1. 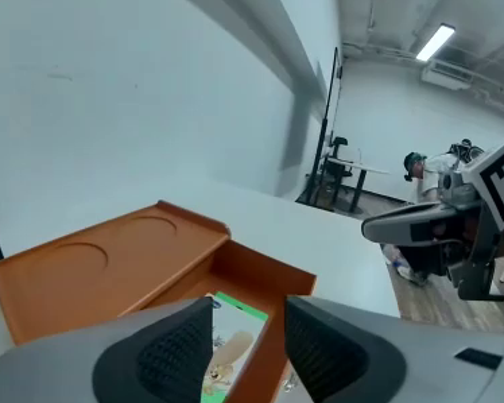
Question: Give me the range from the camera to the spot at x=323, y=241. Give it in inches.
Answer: 18.0 inches

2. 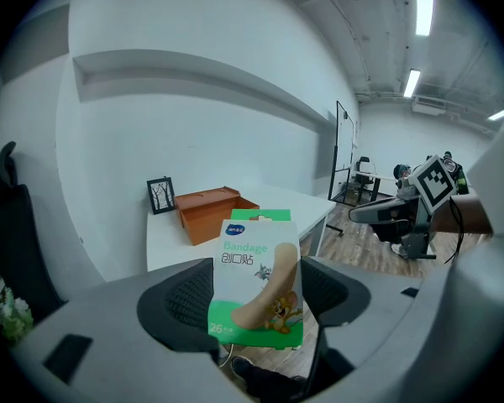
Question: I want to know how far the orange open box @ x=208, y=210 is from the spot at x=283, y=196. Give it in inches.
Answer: 17.8 inches

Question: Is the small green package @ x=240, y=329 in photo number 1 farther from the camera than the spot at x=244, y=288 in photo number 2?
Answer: yes

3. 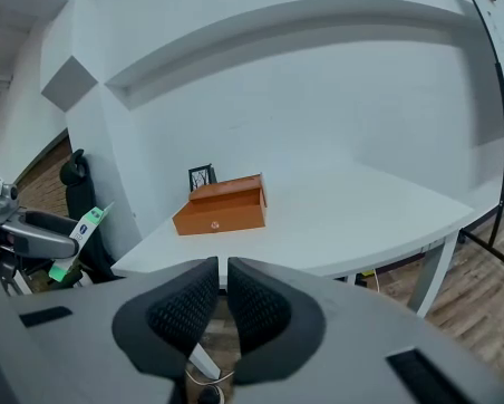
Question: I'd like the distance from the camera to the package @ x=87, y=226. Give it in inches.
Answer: 7.0 inches

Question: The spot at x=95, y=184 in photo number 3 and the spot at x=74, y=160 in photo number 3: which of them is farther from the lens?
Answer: the spot at x=95, y=184 in photo number 3

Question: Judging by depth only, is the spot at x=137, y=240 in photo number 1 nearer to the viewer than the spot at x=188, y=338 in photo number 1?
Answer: no

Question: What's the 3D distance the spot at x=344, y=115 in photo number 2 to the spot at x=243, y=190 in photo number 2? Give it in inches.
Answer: 81.2 inches

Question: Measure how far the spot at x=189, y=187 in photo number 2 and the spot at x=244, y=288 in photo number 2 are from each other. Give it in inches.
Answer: 30.3 inches

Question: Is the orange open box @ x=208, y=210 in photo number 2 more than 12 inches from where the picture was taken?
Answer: yes

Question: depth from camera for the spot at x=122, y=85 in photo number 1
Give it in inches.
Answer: 15.0 inches

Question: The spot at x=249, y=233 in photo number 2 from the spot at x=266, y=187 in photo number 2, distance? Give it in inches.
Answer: 33.5 inches

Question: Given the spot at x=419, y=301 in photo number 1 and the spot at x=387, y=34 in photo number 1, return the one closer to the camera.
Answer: the spot at x=419, y=301 in photo number 1

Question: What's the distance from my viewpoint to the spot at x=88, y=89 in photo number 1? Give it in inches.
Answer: 12.4 inches

